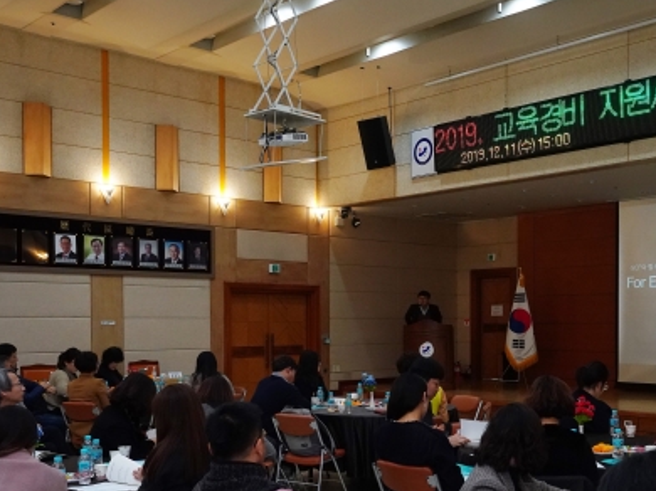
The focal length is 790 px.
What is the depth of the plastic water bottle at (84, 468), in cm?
439.1
